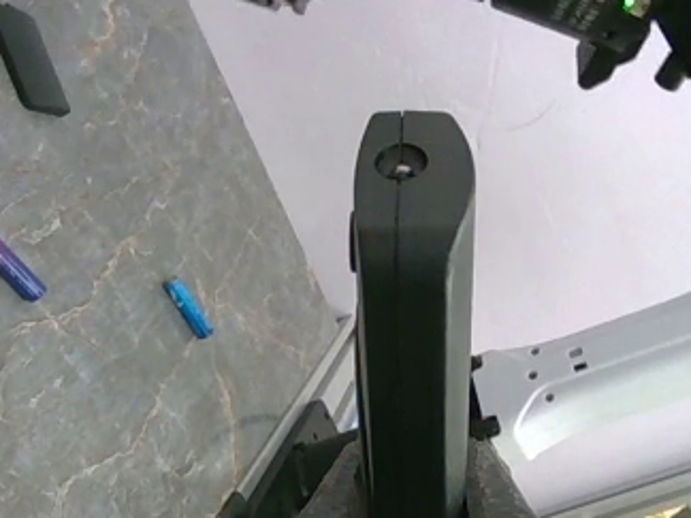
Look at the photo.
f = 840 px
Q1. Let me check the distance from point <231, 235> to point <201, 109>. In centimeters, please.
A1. Looks like 11.6 centimeters.

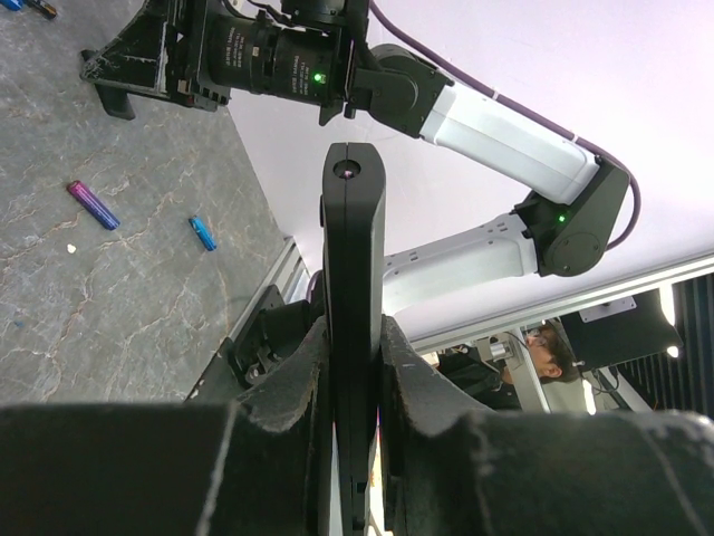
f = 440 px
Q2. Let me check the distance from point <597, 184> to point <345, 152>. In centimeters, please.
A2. Looks like 39.8 centimeters.

